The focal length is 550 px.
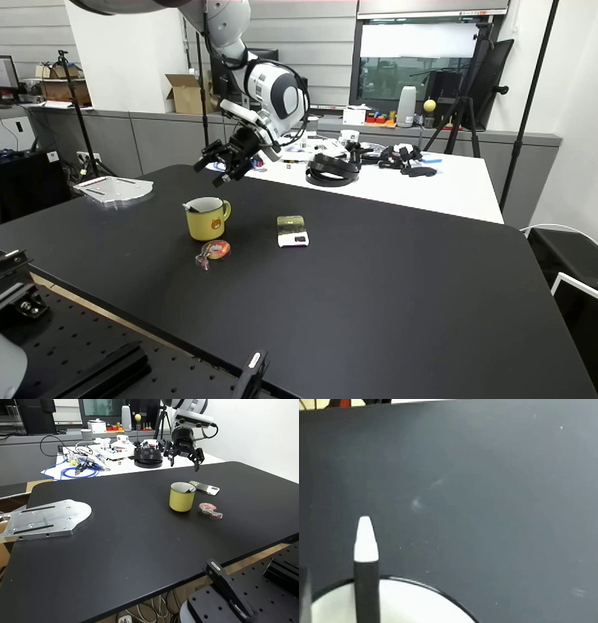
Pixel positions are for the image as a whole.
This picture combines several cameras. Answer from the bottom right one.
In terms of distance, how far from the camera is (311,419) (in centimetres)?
44.1

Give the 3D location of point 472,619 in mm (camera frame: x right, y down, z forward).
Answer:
(10, 48, 244)

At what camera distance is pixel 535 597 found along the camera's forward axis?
0.38 meters

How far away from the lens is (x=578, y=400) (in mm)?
579

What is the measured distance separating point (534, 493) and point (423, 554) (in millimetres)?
125

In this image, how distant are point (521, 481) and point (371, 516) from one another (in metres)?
0.14

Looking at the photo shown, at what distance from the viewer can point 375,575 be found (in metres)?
0.23

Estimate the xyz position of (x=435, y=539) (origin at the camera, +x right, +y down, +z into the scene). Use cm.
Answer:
(-1.0, 2.1, 39.1)

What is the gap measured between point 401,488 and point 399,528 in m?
0.04

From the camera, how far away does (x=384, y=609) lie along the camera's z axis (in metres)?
0.23

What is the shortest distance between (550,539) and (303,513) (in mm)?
184

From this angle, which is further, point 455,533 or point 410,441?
point 410,441

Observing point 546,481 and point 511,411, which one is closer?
point 546,481

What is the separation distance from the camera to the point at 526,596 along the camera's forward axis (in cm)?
38.0

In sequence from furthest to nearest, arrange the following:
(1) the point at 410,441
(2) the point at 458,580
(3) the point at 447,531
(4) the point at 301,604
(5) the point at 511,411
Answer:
(5) the point at 511,411, (1) the point at 410,441, (3) the point at 447,531, (2) the point at 458,580, (4) the point at 301,604

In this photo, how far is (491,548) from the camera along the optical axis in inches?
15.80

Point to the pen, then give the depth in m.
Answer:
[366, 600], 0.229 m

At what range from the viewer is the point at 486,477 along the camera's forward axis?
17.91 inches
